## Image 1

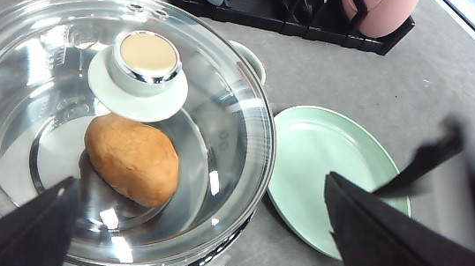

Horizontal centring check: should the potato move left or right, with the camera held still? Right.
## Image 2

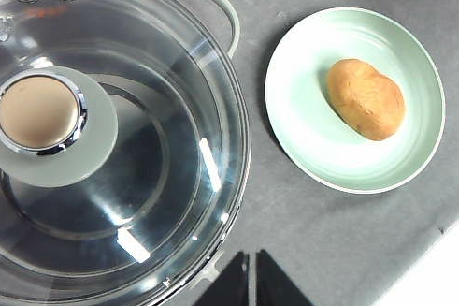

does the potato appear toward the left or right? Right.
